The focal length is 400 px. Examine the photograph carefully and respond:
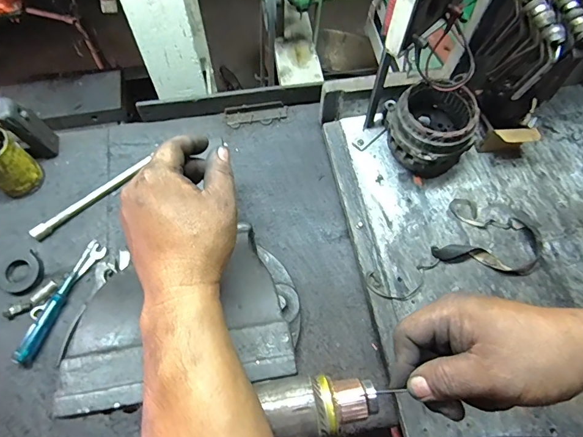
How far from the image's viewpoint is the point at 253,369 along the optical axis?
13.36 inches

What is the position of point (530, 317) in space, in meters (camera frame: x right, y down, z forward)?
(0.160, 0.066, 0.271)

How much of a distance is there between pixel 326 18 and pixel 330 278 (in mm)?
1615

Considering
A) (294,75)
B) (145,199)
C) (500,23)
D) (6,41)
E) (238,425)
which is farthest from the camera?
(6,41)

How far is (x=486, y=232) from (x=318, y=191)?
0.946 feet

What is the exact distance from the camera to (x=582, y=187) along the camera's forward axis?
2.281 ft

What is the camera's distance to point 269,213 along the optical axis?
27.89 inches

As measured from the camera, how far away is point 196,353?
277 millimetres

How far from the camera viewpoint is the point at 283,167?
0.75 m

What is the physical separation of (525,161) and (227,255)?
24.72 inches

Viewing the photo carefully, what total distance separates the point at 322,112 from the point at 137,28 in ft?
1.22

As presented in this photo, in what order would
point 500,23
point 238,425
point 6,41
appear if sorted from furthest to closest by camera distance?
point 6,41 > point 500,23 > point 238,425

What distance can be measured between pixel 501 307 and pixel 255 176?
1.744 ft

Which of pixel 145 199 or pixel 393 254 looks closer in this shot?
pixel 145 199

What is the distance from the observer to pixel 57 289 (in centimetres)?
63.4

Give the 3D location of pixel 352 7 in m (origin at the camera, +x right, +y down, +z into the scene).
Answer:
(0.279, -0.972, 1.803)

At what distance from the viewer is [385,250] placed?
0.65 meters

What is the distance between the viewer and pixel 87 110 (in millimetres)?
990

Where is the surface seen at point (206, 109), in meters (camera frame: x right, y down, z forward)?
(-0.165, -0.212, 0.771)

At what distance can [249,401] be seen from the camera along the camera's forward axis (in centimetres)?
28.4

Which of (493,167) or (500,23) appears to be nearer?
(500,23)

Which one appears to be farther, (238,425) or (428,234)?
(428,234)

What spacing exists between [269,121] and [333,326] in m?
0.41
